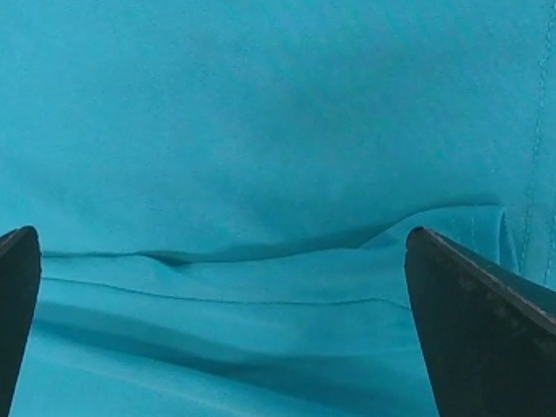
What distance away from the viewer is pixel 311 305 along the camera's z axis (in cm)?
22.6

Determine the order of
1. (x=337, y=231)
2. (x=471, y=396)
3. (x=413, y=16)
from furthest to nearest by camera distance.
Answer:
(x=337, y=231), (x=413, y=16), (x=471, y=396)

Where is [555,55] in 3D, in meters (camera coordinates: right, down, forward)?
(0.082, -0.046, 0.192)

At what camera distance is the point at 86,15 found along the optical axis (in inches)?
8.37

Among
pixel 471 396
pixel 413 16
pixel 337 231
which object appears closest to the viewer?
pixel 471 396

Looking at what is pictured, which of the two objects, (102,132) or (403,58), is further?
(102,132)

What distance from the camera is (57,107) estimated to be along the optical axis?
22.4 centimetres

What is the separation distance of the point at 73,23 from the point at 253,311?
0.12 m

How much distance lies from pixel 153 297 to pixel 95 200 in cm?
4.2

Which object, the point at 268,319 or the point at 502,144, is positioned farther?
the point at 268,319

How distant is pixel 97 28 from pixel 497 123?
13.6cm

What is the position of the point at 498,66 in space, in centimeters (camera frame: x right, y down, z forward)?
(6.7, -4.3, 19.6)

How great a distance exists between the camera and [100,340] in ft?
0.81

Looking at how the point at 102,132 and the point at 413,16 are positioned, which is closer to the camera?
the point at 413,16

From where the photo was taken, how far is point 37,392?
25.8cm

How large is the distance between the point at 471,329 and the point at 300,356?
0.12 m

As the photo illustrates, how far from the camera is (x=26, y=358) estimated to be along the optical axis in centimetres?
25.4

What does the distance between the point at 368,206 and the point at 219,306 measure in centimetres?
6.5

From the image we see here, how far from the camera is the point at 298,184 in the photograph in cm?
21.7

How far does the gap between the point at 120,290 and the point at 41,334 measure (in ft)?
0.13

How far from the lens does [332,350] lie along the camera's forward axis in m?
0.23

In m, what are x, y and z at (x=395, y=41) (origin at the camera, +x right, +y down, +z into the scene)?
(0.036, -0.052, 0.199)

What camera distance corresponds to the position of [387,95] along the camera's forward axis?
204 millimetres
